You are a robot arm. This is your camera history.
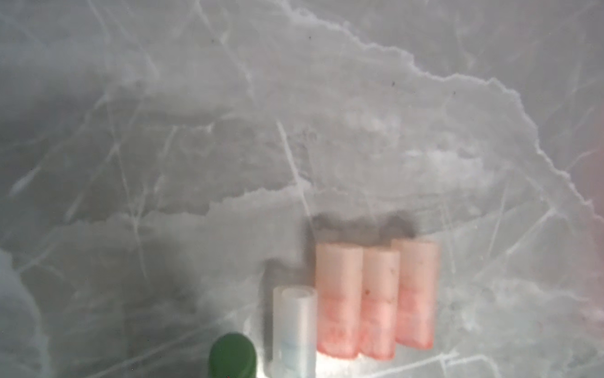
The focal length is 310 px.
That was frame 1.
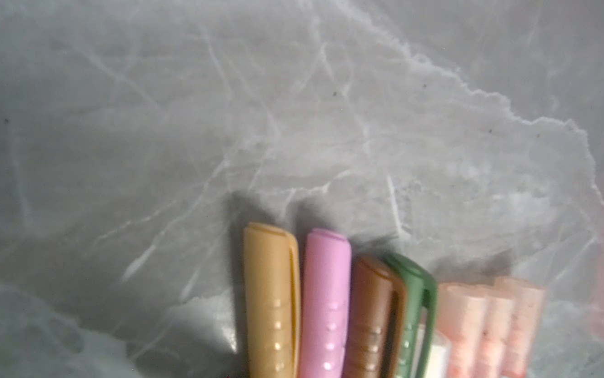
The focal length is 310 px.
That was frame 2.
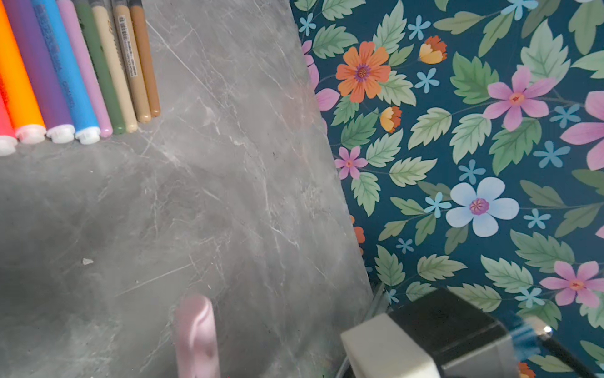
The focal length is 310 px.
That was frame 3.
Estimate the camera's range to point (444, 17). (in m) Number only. 0.541
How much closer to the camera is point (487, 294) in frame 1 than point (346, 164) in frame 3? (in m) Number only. 0.481
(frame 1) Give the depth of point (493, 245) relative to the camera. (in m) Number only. 0.148
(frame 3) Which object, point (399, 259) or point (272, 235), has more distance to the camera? point (399, 259)
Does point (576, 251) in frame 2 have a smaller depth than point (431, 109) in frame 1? No.
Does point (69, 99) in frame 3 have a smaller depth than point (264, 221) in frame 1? No.
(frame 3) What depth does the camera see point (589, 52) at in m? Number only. 0.492
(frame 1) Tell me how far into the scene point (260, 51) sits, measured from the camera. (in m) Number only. 0.107
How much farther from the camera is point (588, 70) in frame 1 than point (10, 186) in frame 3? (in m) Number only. 0.034
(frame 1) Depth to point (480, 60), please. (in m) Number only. 0.143
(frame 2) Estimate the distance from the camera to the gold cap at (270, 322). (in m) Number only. 0.082
